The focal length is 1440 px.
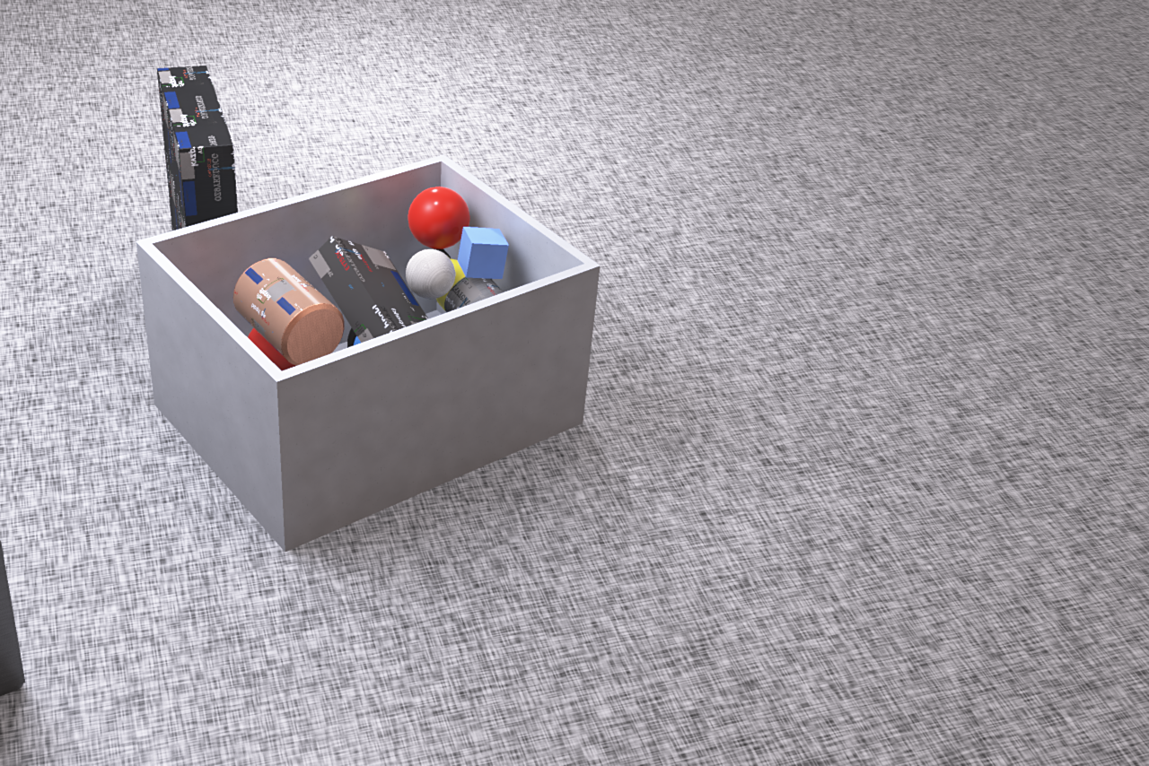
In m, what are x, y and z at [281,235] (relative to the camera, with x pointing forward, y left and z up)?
(1.644, 0.336, 0.169)

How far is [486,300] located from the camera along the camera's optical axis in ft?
4.931

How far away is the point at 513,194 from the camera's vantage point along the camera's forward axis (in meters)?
2.143

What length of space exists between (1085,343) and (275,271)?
1097mm

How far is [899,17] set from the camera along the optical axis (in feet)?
9.365

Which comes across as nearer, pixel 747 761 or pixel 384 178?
pixel 747 761

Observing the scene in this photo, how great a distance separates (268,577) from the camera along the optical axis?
145.8 centimetres

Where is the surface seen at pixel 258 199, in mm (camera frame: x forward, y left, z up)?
(2068, 456, 264)

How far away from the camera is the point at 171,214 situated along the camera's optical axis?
6.186 feet

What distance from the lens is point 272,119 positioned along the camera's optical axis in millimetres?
2273

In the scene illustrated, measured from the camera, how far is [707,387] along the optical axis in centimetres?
178.7

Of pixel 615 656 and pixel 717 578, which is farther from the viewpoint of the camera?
pixel 717 578

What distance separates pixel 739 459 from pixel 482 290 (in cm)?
35.8

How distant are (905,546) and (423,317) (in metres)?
0.592

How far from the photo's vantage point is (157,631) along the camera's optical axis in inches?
54.60

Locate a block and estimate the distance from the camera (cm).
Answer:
(482,253), 163.5 cm

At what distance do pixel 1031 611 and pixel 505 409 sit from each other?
0.603 metres

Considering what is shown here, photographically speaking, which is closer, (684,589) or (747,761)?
(747,761)

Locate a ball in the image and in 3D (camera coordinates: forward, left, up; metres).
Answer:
[430,274], at (1.617, 0.162, 0.123)
